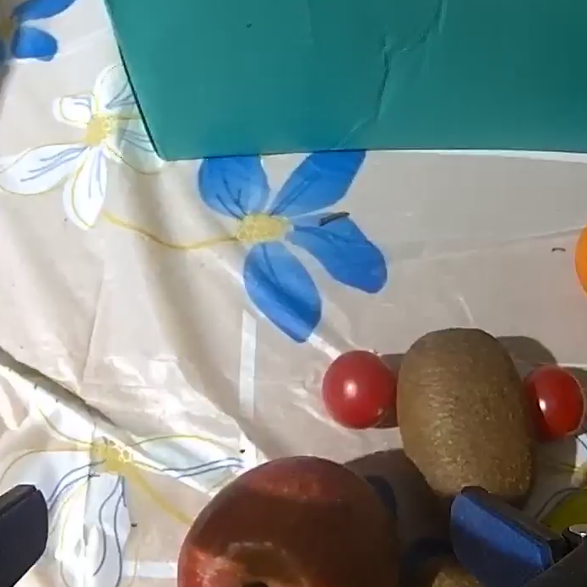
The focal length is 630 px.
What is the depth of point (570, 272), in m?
0.244
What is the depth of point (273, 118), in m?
0.265
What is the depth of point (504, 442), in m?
0.185
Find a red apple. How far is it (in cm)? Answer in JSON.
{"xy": [289, 564], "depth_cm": 16.1}
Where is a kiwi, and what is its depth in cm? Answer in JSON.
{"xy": [458, 393], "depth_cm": 19.2}
